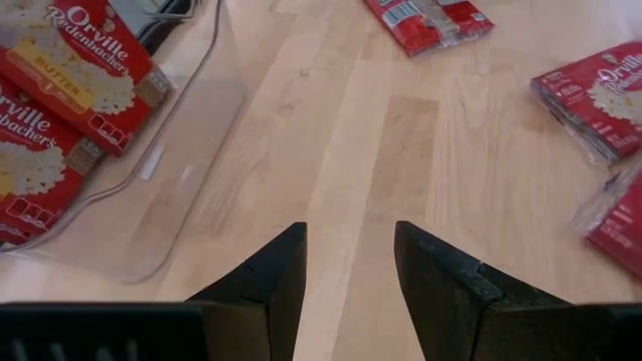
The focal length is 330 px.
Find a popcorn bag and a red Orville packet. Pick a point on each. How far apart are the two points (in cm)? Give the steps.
Popcorn bag: pixel (589, 91), depth ≈ 28.8 cm
Red Orville packet: pixel (431, 24), depth ≈ 35.8 cm
Gap in the image plane ≈ 15.1 cm
Depth gap = 35.8 − 28.8 = 7.0 cm
Straight-line distance = √(gap in the image plane² + depth gap²) = √(15.1² + 7.0²) = 16.6 cm
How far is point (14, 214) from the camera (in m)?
0.25
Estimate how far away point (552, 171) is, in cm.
26.7
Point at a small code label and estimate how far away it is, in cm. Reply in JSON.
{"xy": [393, 18], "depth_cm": 37.4}
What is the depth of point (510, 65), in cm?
33.5
